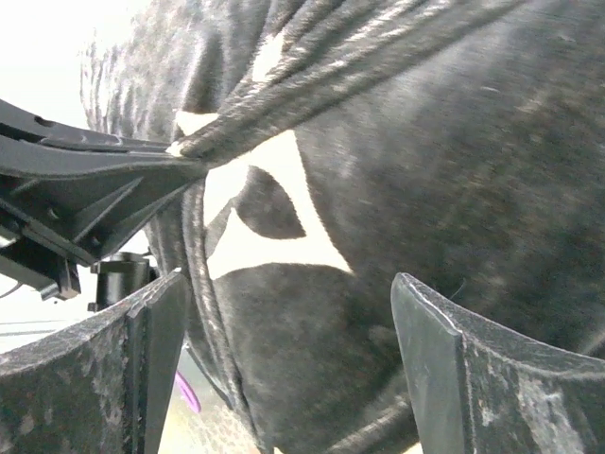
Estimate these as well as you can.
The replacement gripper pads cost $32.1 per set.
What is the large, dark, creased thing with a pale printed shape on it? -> A dark cloth or garment
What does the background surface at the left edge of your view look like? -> A plain white surface
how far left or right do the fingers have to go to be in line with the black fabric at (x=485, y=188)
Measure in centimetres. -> It's 7.7 cm to the right.
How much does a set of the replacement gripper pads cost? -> A set of the replacement gripper pads costs $32.1.
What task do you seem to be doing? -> Handling a piece of dark fabric
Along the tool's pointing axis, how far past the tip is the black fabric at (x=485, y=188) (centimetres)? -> About 3.4 cm, forward only.
